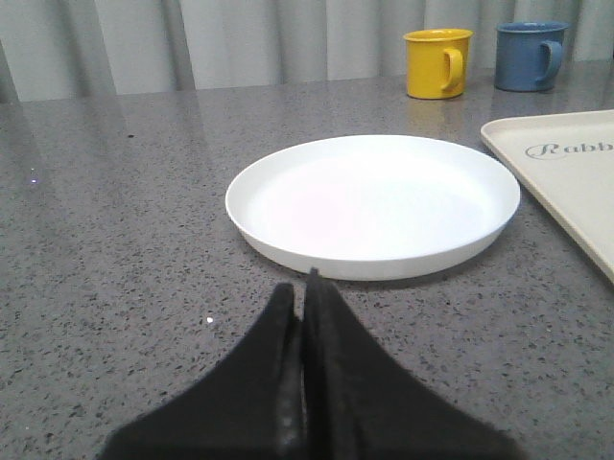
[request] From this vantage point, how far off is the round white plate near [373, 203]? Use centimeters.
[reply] 33 cm
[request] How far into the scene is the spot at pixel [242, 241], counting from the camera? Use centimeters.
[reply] 30 cm
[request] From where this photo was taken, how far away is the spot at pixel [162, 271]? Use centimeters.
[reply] 27 cm
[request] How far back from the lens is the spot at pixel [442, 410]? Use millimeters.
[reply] 66 mm
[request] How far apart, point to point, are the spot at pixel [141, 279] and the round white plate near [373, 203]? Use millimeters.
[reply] 158 mm
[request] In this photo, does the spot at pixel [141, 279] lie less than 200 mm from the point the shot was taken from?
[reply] No
